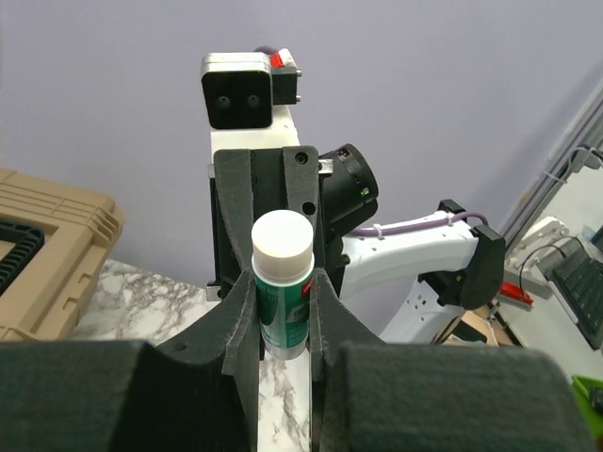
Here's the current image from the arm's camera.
> Depth reading at the point at (286,401)?
Somewhere near 67.4 cm.
> Okay, the point at (304,225) versus the point at (283,34): which one's closer to the camera?
The point at (304,225) is the nearer one.
> The point at (588,359) vs the point at (317,123), which is nearer the lens?
The point at (317,123) is nearer.
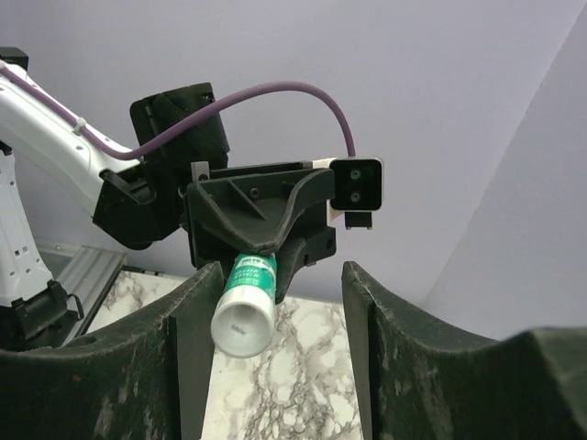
> Depth reading at the point at (80,41)?
Somewhere near 59.8 cm.
> Okay, the point at (16,391) versus the point at (307,81): which one's closer to the camera?
The point at (16,391) is the nearer one.
> The point at (15,324) vs the point at (551,136), which is nearer the lens?
The point at (15,324) is nearer.
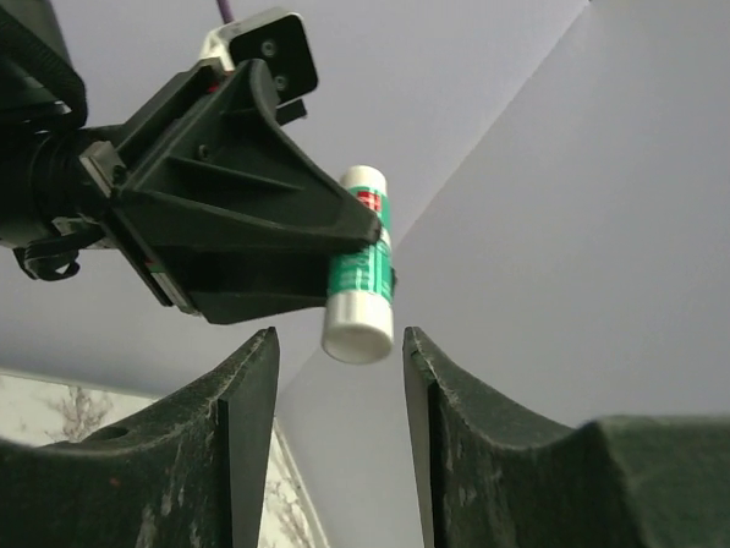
> Depth reading at the point at (229,476)?
Somewhere near 9.4 cm.
> Okay, the point at (673,305) versus the point at (5,170): which one's closer to the camera?
The point at (5,170) is the nearer one.
> The point at (455,524) vs the point at (130,180), which is nearer the lens?
The point at (455,524) is nearer.
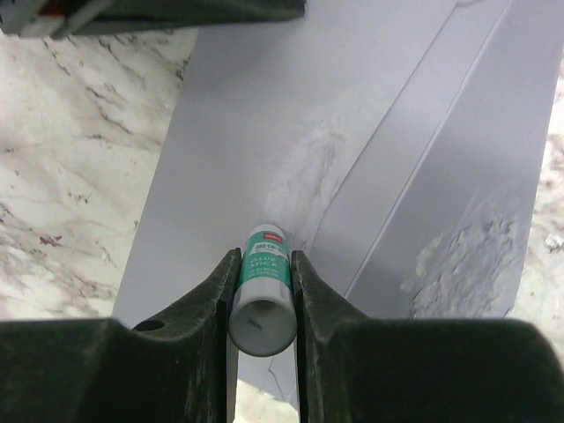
> Depth reading at the point at (272,350)?
Somewhere near 9.9 cm.
> Okay, the point at (40,243) versus the point at (232,58): which one's closer to the camera?
The point at (232,58) is the nearer one.
> The point at (15,197) vs the point at (539,139), which is nearer the lens?
The point at (539,139) is nearer.
